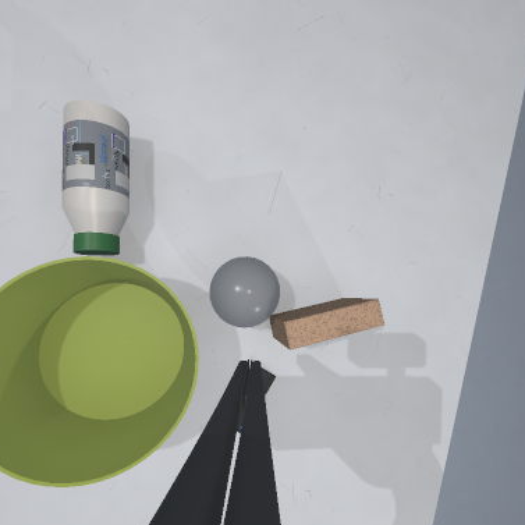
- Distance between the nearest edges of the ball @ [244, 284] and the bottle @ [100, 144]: 7.4 cm
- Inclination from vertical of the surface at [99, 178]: 66 deg
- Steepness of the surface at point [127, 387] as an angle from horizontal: 0 deg
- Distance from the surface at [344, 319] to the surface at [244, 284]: 7.9 cm
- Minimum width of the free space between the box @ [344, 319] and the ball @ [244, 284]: 0.4 cm
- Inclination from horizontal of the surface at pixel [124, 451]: 77 deg
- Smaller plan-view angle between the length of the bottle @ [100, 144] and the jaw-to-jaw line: 86 deg
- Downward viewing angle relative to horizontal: 78 deg
